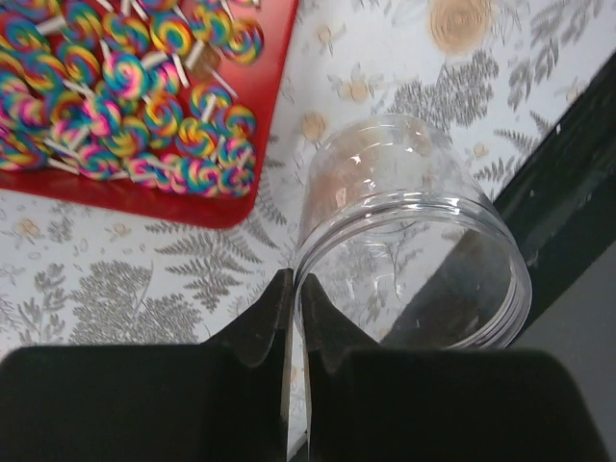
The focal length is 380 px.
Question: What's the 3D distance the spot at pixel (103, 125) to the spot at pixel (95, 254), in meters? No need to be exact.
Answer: 0.11 m

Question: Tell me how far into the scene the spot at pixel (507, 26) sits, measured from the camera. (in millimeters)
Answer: 246 mm

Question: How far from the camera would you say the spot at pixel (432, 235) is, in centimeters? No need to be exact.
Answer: 24 cm

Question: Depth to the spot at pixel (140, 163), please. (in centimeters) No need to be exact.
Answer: 25 cm

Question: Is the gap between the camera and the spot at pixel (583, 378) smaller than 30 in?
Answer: yes

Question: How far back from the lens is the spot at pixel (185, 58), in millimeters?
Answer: 228 mm

